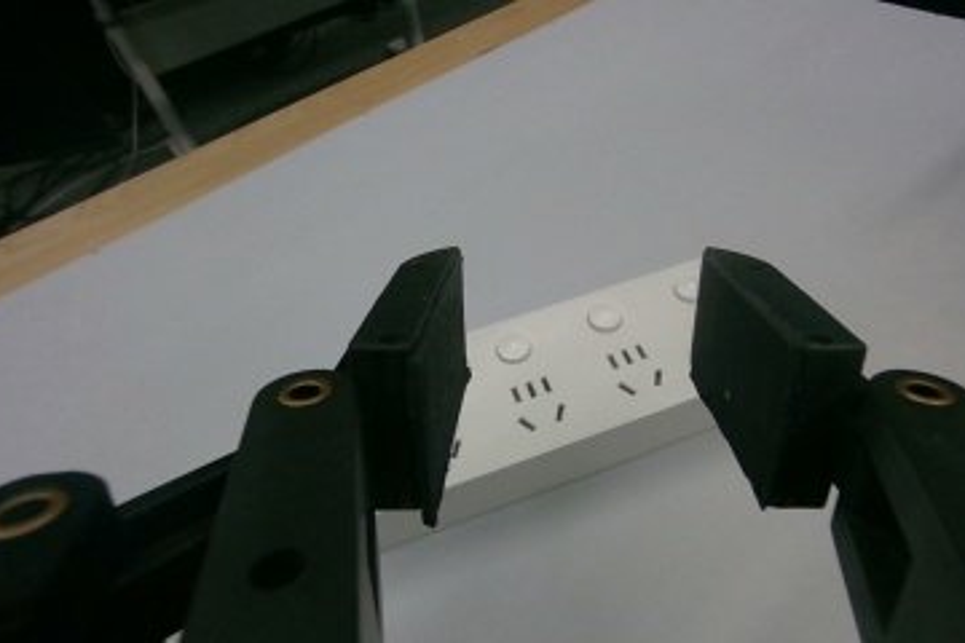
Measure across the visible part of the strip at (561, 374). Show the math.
True size ≈ 7.5 cm
Edge pixels: (539, 308), (594, 471)
Size in pixels = sqrt((594 - 539)^2 + (471 - 308)^2) = 172 px
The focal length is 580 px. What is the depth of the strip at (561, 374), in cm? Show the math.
Distance from the camera = focal length * true size / size in pixels = 580 * 7.5 / 172 = 25.3 cm
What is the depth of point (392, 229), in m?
0.356
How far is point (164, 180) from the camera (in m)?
0.423
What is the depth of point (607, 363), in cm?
24.2
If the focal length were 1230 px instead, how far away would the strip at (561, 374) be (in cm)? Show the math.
Distance from the camera = focal length * true size / size in pixels = 1230 * 7.5 / 172 = 53.6 cm
